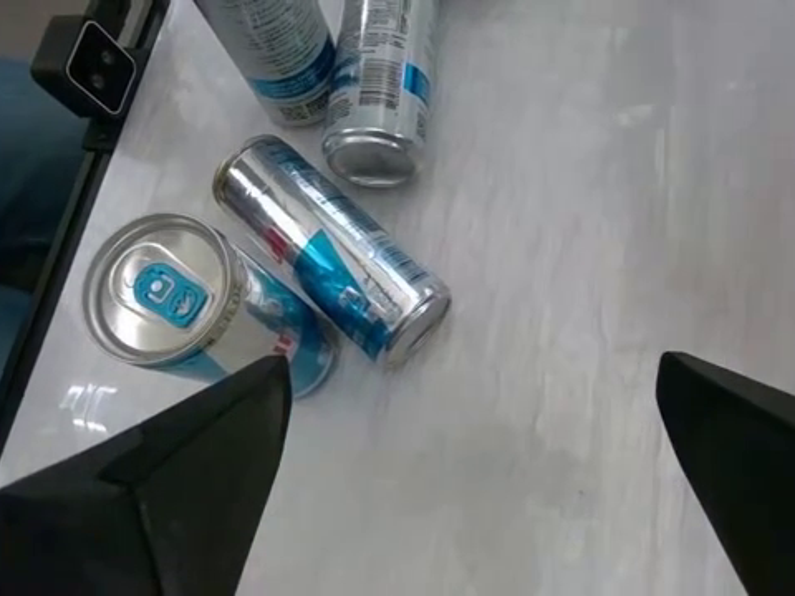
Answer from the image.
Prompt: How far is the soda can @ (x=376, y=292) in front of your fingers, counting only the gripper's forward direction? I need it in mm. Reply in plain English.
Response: Along where the gripper points, the separation between its tips and the soda can @ (x=376, y=292) is 142 millimeters.

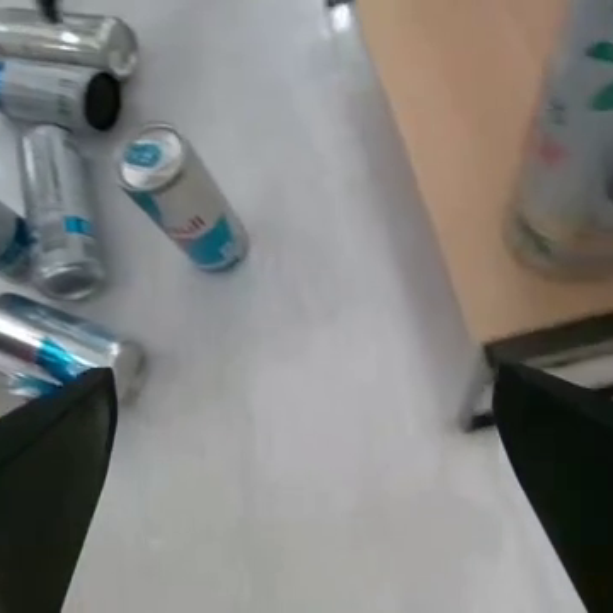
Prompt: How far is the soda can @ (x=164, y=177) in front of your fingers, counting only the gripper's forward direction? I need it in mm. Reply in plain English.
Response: Along where the gripper points, the separation between its tips and the soda can @ (x=164, y=177) is 251 millimeters.

